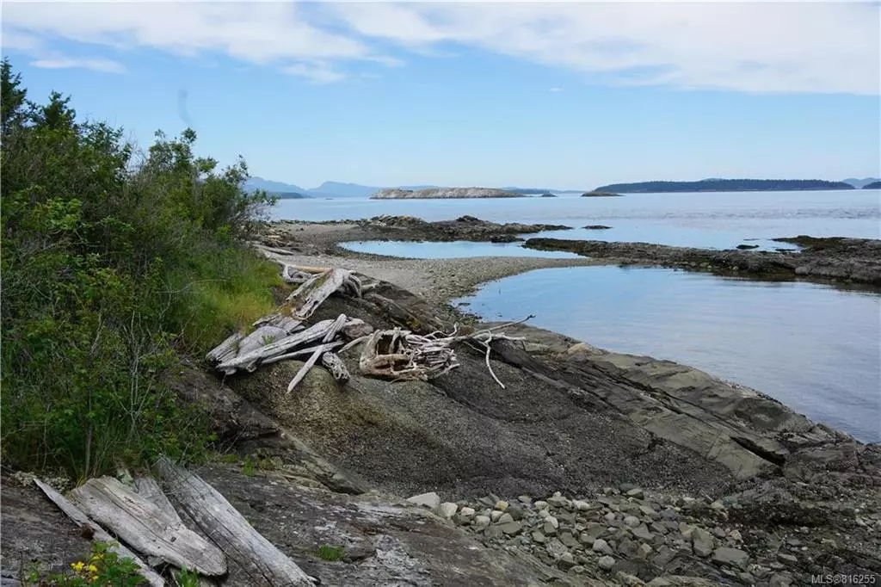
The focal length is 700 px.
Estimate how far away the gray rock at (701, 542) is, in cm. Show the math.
Opposite edges: (701, 528), (701, 557)
Physical span: about 34.6 cm
Apparent span = 557 - 528 = 29 px
Depth = focal length * physical span / apparent span = 700 * 34.6 / 29 = 835.2 cm
